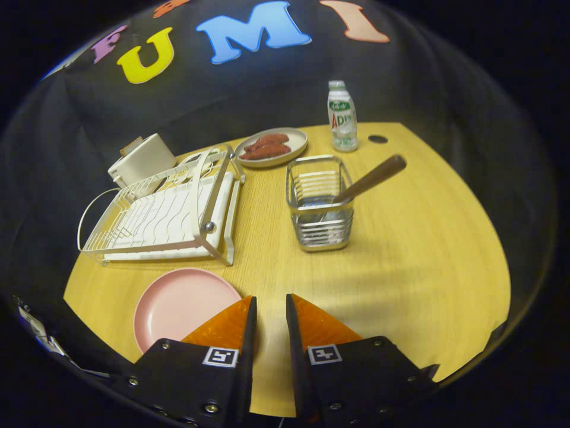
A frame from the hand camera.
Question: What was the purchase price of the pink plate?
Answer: The photo cannot tell.

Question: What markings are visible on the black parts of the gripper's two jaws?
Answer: Each jaw bears a square marker with a black and white pattern.

Question: How far from the camera would you say the small white bottle seen at (x=342, y=116) is (metres)? Number only.
Answer: 0.36

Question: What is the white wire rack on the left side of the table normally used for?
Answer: It is normally used for holding washed dishes while they drain and dry.

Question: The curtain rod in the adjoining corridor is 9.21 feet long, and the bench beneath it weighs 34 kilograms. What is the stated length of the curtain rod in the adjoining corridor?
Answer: 9.21 feet.

